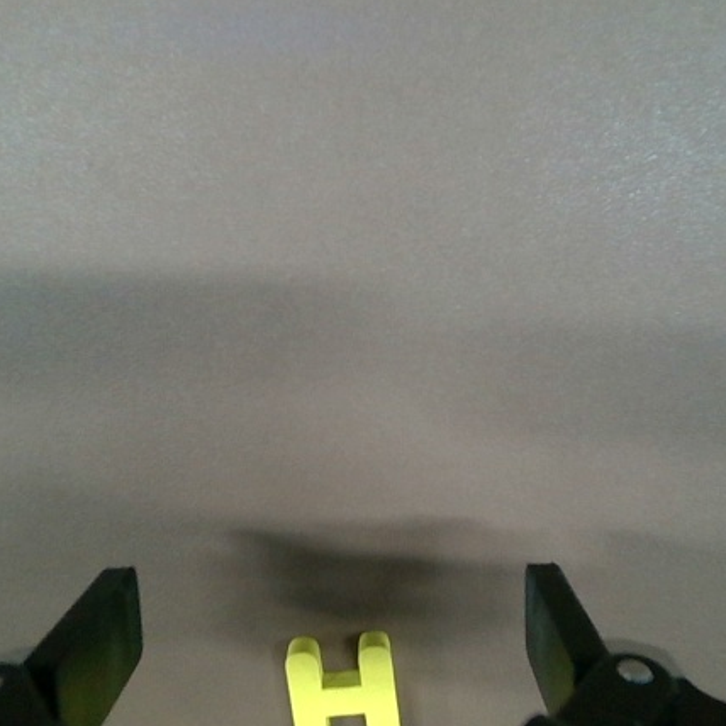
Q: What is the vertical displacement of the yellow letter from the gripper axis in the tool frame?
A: down 4.2 cm
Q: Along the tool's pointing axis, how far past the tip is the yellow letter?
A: 1.2 cm
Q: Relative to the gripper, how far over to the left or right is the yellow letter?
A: left 0.4 cm
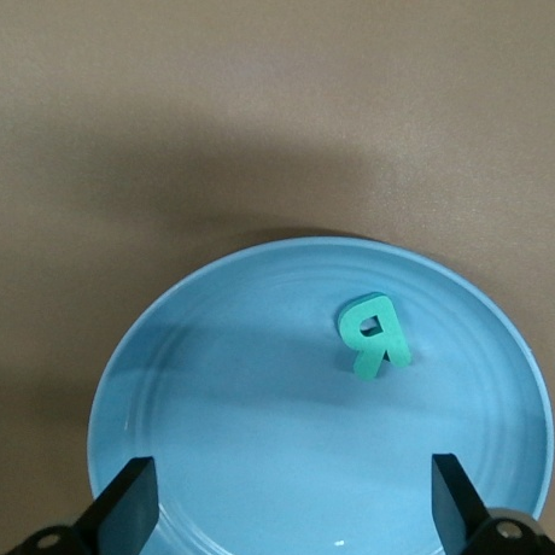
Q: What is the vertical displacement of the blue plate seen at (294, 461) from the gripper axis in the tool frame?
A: down 2.6 cm
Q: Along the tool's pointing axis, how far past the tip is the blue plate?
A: 5.1 cm
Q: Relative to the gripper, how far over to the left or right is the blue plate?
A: left 0.3 cm
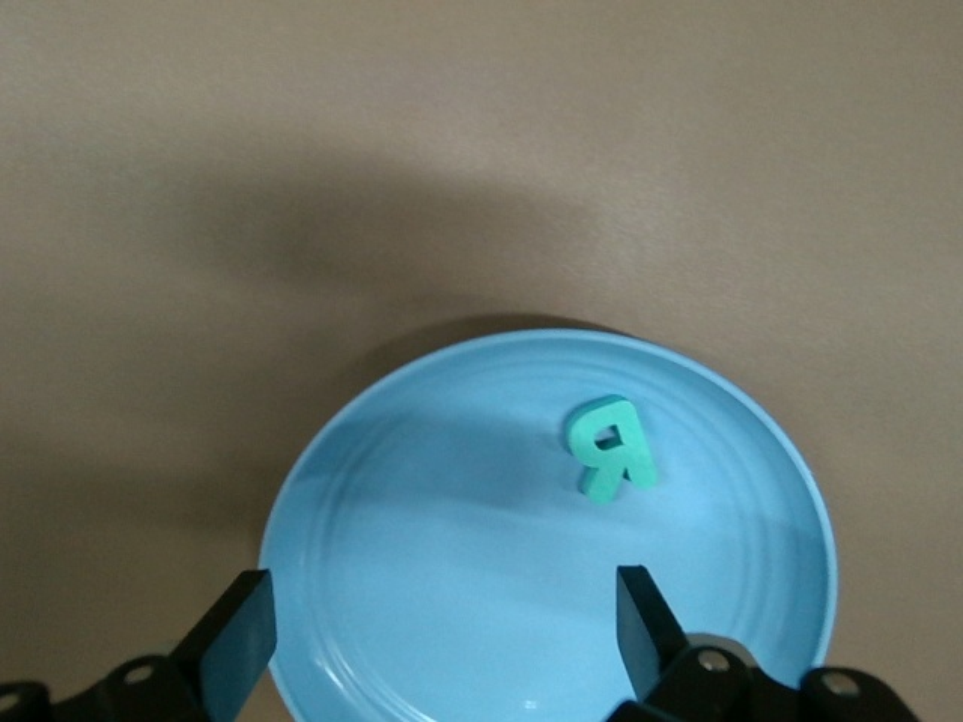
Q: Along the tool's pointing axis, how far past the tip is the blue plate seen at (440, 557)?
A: 4.9 cm
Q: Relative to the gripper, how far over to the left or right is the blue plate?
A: left 0.5 cm
